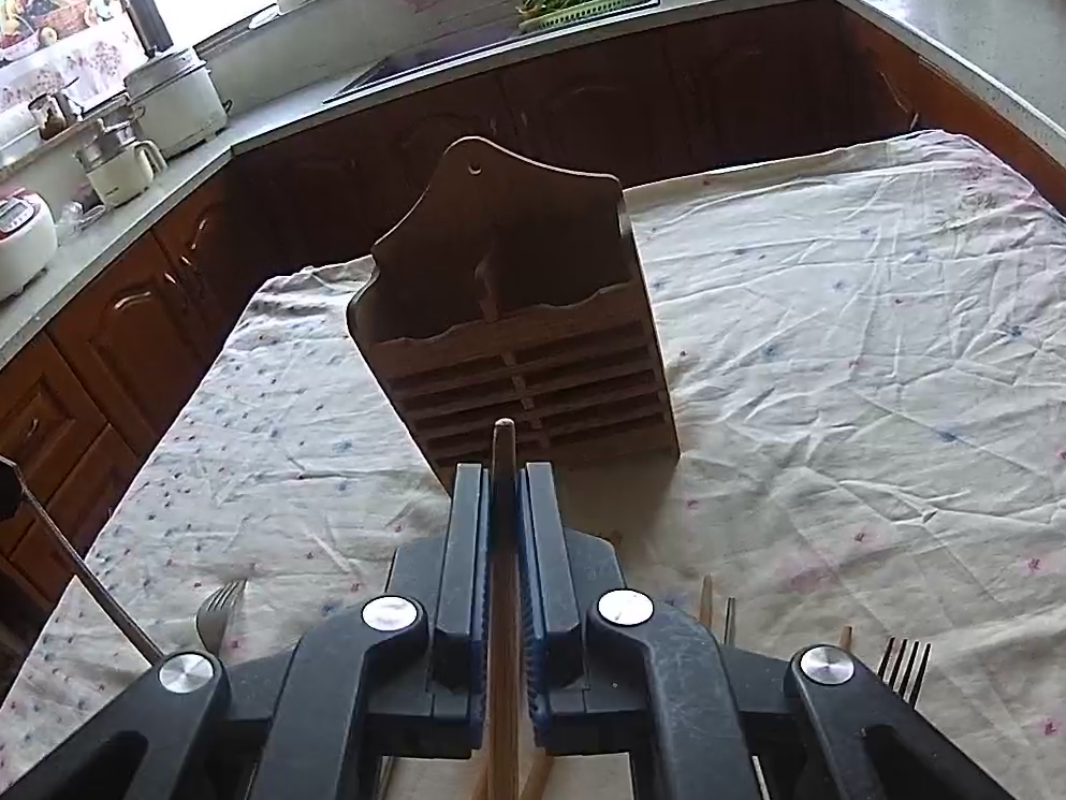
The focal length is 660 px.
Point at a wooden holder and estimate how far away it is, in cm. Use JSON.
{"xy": [520, 343], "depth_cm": 32.3}
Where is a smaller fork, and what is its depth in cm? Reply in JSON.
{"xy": [901, 667], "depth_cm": 20.5}
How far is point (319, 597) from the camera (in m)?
0.351
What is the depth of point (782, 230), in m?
0.501
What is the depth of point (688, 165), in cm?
134.2
